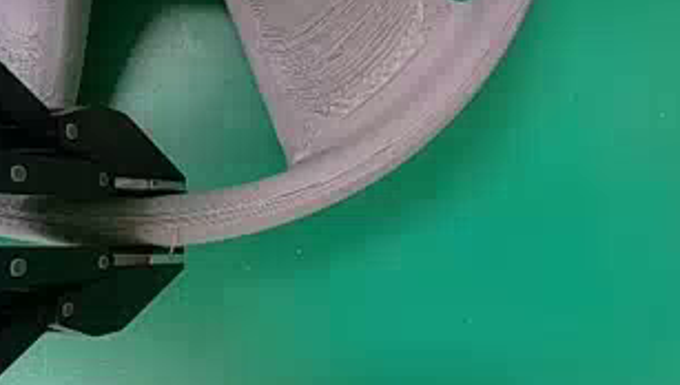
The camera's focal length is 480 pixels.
lens-to-point at column 585, row 102 distance	25.4 centimeters.
depth to the point at column 574, row 346	24.5 centimeters.
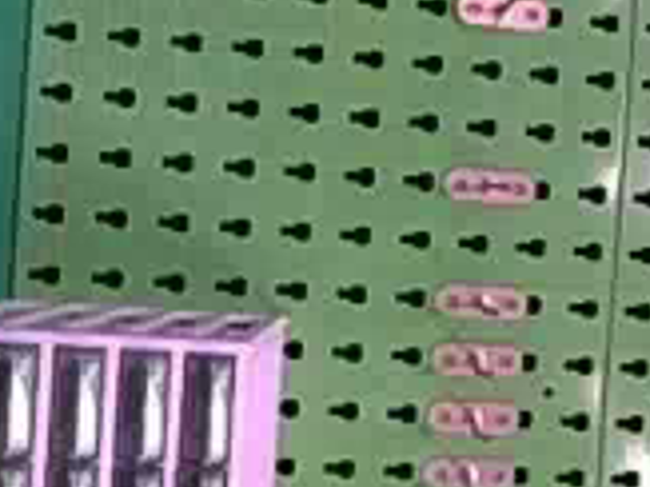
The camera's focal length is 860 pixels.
lens-to-point at column 360, row 433 distance	74.8 centimeters.
depth to the point at column 532, row 49	71.5 centimeters.
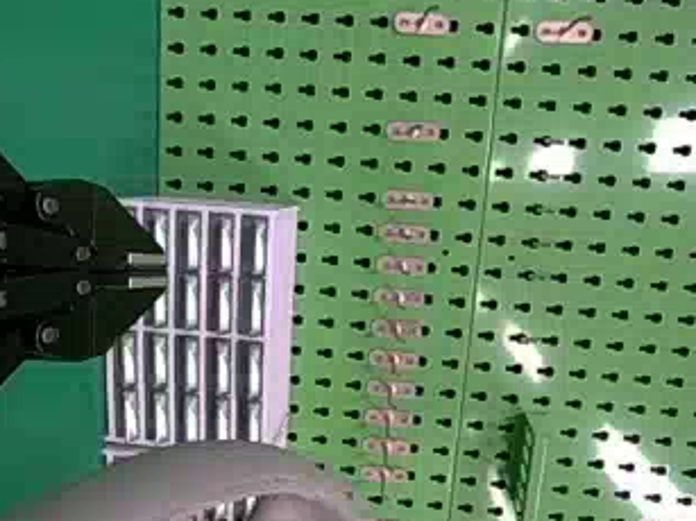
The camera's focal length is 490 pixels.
lens-to-point at column 313, row 445 distance	80.0 centimeters.
depth to the point at column 255, row 433	63.7 centimeters.
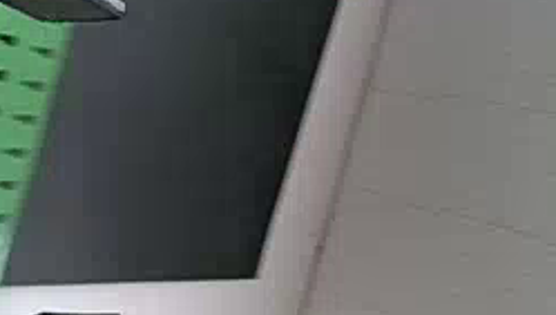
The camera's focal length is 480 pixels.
lens-to-point at column 336, row 23 distance	129.3 centimeters.
depth to the point at column 157, row 153	98.3 centimeters.
